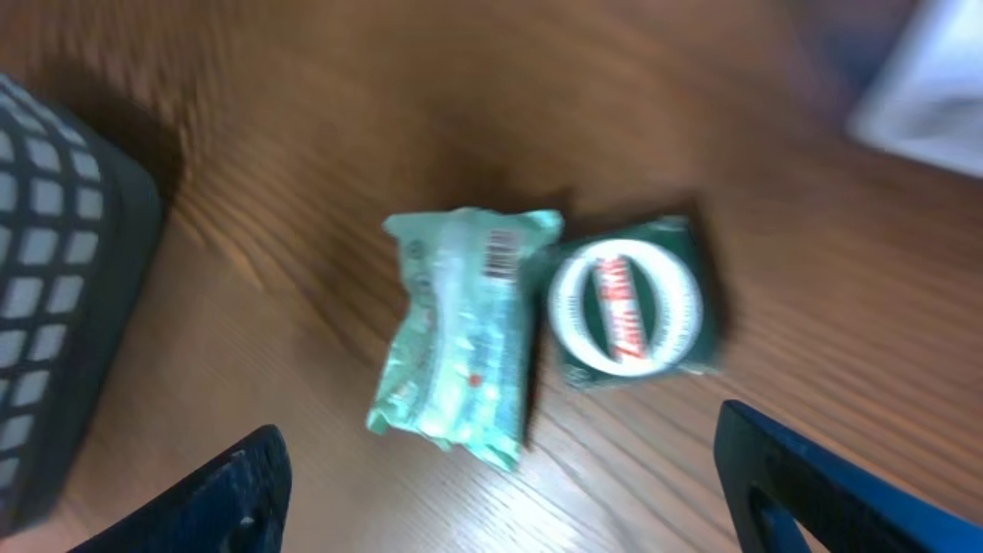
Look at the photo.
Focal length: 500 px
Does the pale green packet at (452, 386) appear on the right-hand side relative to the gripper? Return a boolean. false
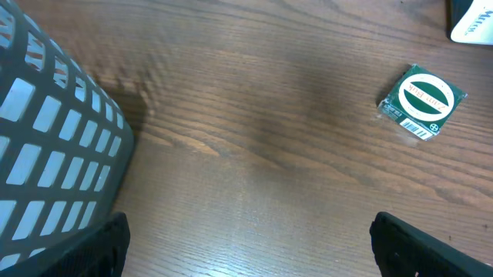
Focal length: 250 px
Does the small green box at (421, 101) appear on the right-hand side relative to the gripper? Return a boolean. true
